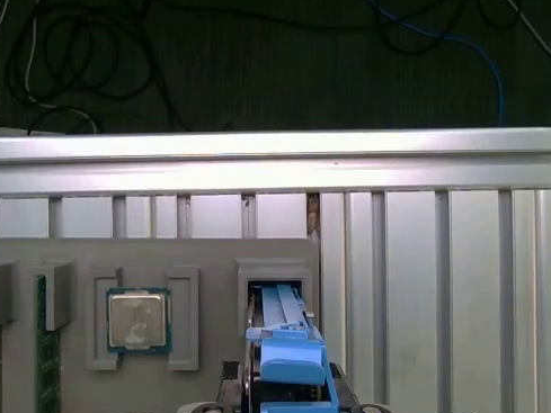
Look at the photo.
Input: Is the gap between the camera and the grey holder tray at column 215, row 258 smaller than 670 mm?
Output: Yep
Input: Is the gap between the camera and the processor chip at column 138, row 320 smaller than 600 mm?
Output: Yep
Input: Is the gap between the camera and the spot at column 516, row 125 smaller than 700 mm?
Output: Nope
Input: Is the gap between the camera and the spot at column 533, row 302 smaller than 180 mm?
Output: Nope
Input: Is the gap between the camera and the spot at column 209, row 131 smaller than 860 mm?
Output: Nope
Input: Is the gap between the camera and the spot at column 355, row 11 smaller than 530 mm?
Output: Nope
